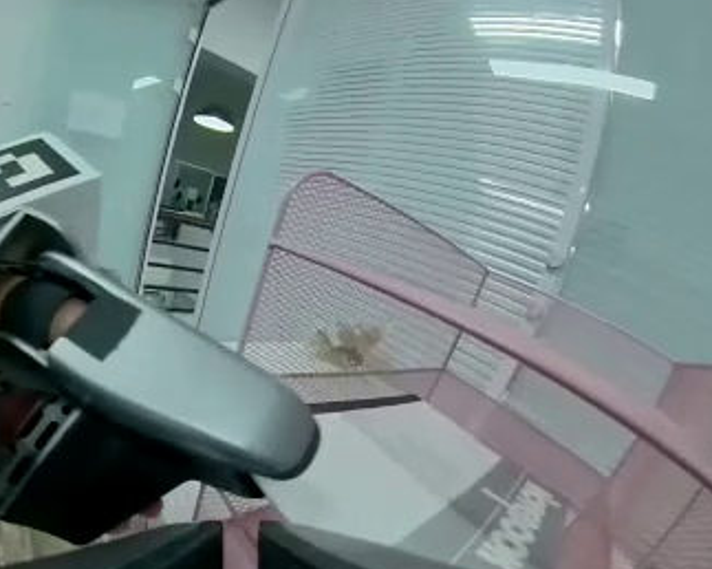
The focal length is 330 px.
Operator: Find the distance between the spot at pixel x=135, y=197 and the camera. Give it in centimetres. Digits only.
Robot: 165.7
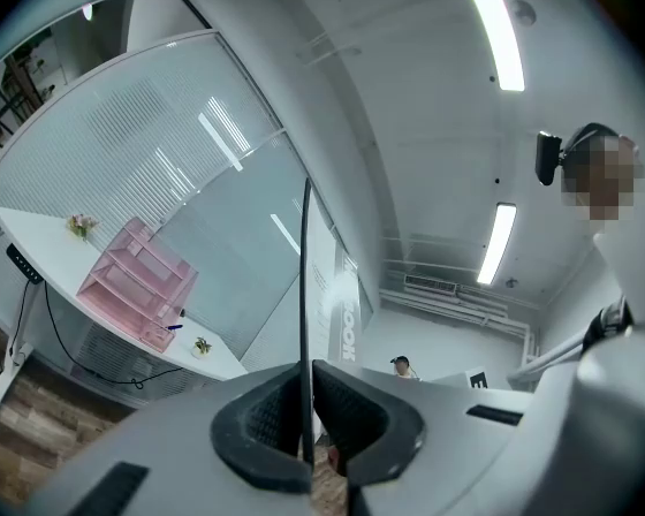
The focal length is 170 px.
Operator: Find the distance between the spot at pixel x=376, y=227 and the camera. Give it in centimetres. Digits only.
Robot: 285.5
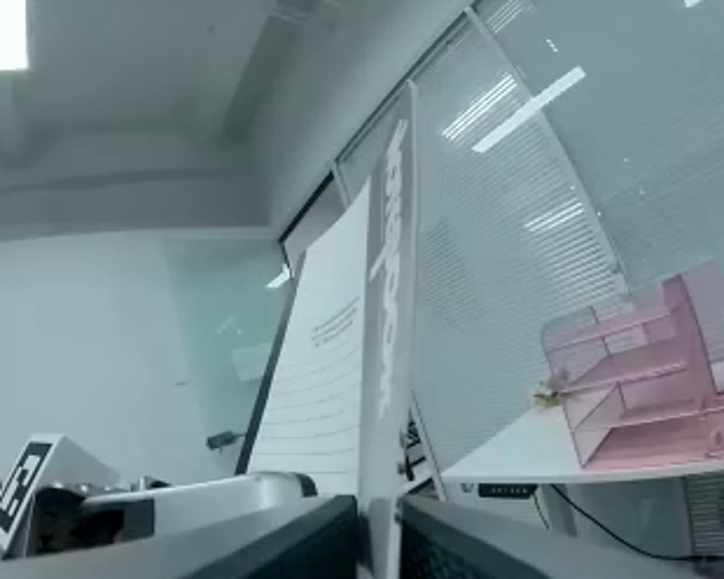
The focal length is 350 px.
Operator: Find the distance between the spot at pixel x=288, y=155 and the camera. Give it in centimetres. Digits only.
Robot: 242.4
